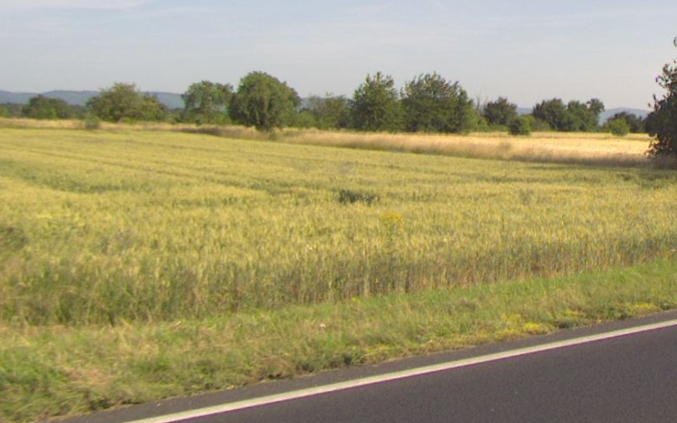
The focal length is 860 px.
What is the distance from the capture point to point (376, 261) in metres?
11.2

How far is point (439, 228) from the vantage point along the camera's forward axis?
13880mm

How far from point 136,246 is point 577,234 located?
6.31m

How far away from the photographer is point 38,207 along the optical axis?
16.3m

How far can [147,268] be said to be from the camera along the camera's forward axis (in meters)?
10.2

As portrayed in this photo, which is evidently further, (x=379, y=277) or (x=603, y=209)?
(x=603, y=209)

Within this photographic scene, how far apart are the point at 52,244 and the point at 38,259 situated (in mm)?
1717

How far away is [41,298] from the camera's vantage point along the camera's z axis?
9.42m

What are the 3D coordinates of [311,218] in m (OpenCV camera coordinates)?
(-0.41, 0.10, 14.89)

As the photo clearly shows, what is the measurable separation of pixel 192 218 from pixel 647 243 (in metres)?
7.30

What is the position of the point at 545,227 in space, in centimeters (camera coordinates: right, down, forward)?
(335, 27, 1377)

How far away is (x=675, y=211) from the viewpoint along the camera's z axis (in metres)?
16.7

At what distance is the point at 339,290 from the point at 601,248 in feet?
15.8

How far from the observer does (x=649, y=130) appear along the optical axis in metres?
46.1

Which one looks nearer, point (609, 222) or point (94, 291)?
point (94, 291)

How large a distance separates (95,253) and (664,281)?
6.90 m

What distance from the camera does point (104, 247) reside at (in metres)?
11.7

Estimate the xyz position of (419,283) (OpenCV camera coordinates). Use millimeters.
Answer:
(1081, 901, 11419)

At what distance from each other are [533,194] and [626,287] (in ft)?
41.7

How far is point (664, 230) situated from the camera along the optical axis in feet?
44.8

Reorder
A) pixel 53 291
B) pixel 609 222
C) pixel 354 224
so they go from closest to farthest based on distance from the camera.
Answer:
pixel 53 291 < pixel 354 224 < pixel 609 222

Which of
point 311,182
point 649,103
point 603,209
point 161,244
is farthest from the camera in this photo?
point 649,103

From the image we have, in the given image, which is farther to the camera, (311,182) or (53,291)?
(311,182)
